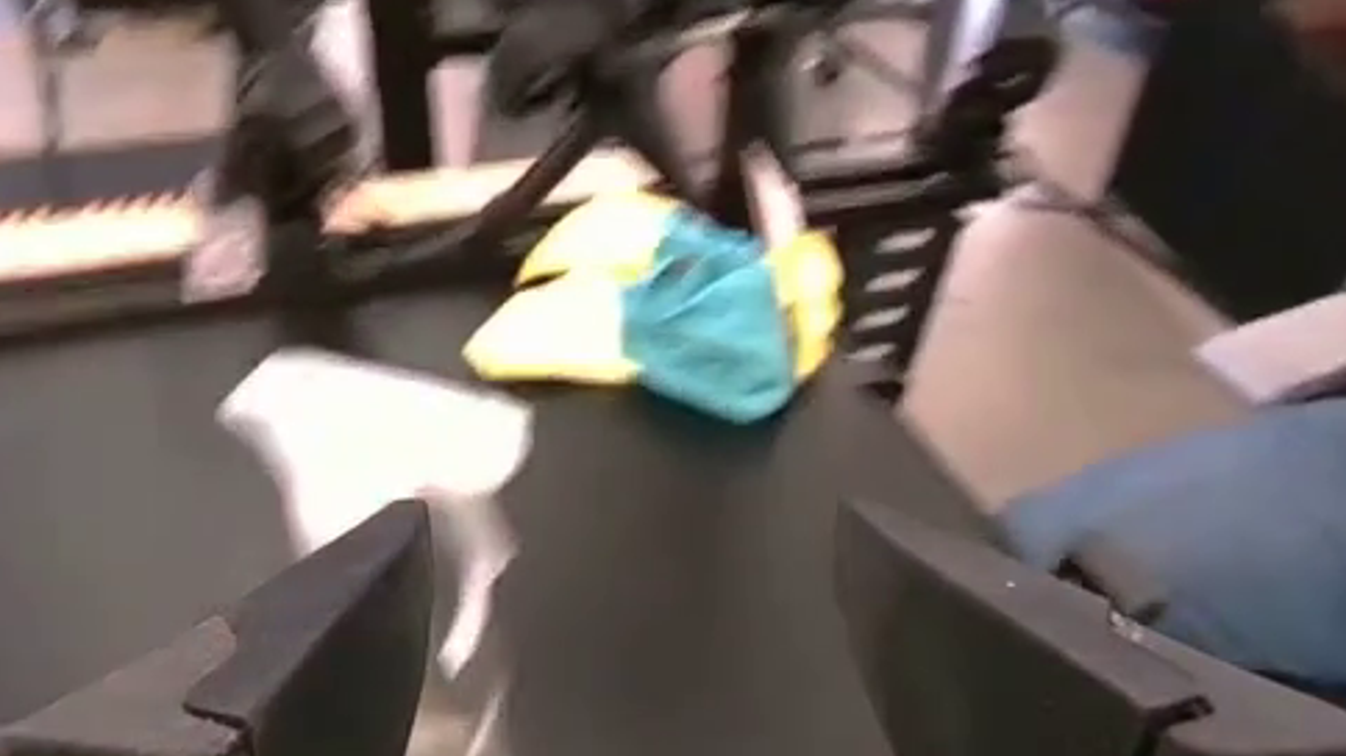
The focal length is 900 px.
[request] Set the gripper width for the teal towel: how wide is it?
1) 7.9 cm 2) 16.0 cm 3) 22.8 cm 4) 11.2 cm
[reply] 4
